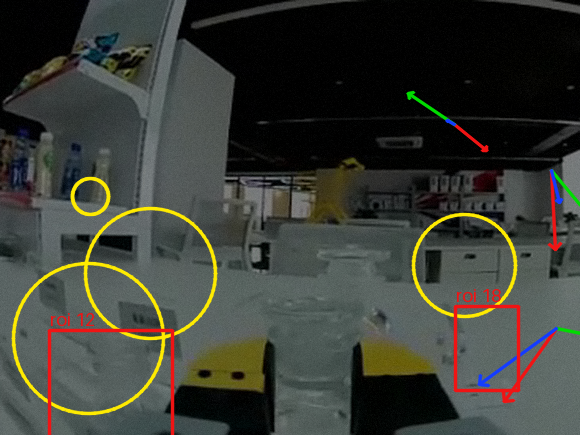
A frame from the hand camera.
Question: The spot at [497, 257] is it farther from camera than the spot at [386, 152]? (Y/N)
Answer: N.

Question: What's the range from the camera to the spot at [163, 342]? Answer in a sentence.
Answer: The spot at [163, 342] appears at a camera distance of 0.17m.

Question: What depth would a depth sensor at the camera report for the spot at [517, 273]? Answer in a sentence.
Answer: From where the picture was taken, the spot at [517, 273] is about 1.80m away.

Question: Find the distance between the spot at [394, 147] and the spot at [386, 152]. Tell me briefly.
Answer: Straight-line distance, the spot at [394, 147] to the spot at [386, 152]: 0.20m.

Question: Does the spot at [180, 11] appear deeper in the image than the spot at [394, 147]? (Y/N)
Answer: N.

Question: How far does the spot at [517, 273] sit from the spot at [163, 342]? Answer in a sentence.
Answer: Measured in 3D, the distance from the spot at [163, 342] to the spot at [517, 273] is 2.28m.

